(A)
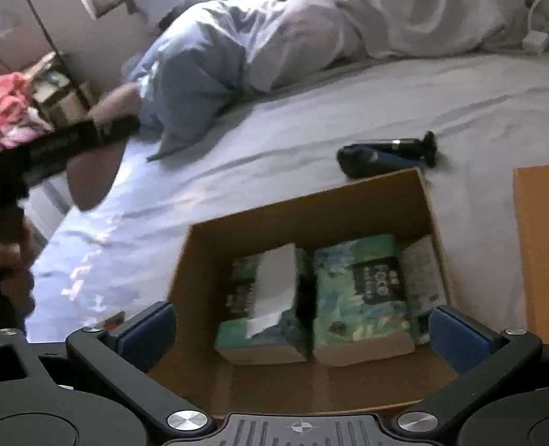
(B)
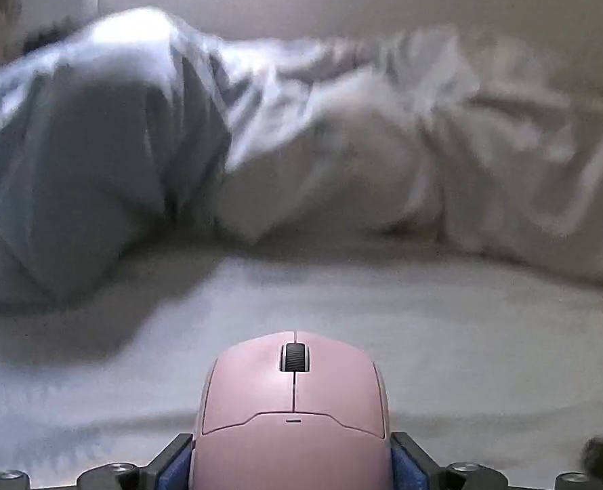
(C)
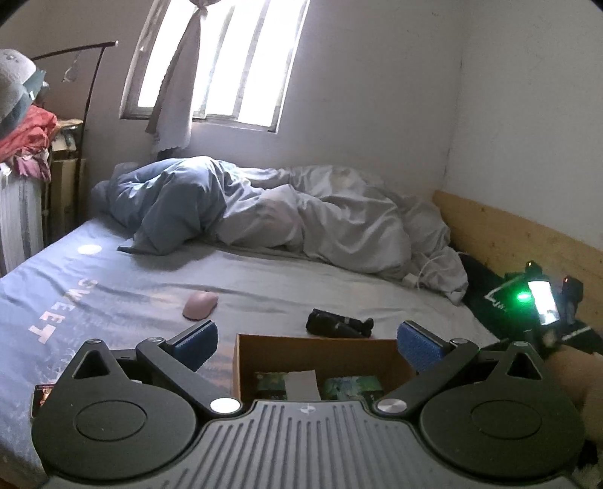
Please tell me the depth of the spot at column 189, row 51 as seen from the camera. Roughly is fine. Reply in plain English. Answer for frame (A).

Roughly 35 inches.

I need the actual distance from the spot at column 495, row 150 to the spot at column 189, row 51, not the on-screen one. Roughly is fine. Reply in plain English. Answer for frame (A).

That's roughly 29 inches.

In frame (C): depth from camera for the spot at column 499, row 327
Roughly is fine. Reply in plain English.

Approximately 29 inches.

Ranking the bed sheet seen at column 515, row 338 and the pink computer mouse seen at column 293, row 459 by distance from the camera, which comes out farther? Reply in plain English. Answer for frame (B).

The bed sheet lies farther out.

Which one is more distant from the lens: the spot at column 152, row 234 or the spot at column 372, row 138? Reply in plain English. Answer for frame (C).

The spot at column 372, row 138, it's more distant.

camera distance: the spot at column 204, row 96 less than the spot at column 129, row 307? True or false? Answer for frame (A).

False.

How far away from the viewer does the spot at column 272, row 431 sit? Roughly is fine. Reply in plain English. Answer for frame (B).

It's roughly 5 inches from the lens.

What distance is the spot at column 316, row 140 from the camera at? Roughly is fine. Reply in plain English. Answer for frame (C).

Estimated at 56 inches.

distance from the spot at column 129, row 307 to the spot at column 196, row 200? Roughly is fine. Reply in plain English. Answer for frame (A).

Approximately 10 inches.

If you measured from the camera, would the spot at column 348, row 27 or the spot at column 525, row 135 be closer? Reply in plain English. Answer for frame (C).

the spot at column 525, row 135

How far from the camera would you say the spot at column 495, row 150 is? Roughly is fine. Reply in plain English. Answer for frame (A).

The spot at column 495, row 150 sits about 20 inches away.

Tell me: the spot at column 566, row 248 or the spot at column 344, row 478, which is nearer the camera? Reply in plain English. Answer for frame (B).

The spot at column 344, row 478 is closest.

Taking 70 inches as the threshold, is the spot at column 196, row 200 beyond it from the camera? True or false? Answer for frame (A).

False.

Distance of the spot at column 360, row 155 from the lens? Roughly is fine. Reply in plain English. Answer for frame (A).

Close to 23 inches.

